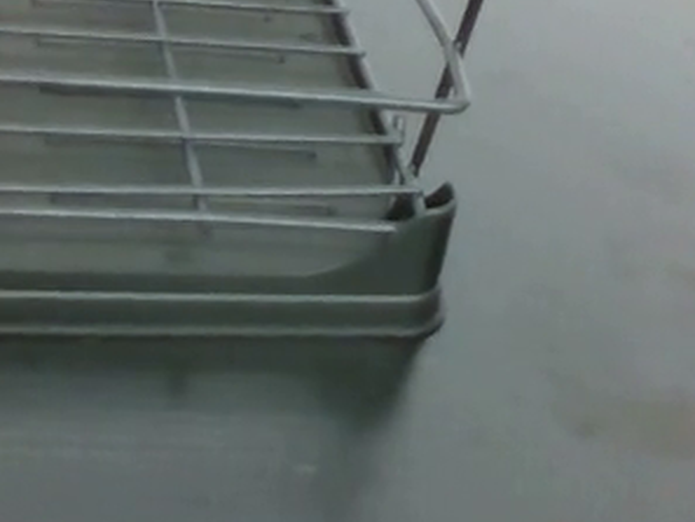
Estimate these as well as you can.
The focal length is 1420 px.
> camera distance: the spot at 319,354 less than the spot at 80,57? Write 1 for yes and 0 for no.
1
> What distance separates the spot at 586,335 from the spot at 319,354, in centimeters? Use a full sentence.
A string stretched from the spot at 586,335 to the spot at 319,354 would measure 8.5 centimetres.
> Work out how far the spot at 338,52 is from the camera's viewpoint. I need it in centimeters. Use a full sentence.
Relative to the camera, the spot at 338,52 sits at a depth of 49.4 centimetres.
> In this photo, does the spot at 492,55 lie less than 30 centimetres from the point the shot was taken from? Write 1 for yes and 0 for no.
0
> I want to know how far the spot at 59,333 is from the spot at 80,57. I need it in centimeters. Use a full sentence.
The 3D distance between the spot at 59,333 and the spot at 80,57 comes to 13.3 centimetres.
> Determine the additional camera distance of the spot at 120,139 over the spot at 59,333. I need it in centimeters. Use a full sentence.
The offset in depth of the spot at 120,139 relative to the spot at 59,333 is 6.4 centimetres.
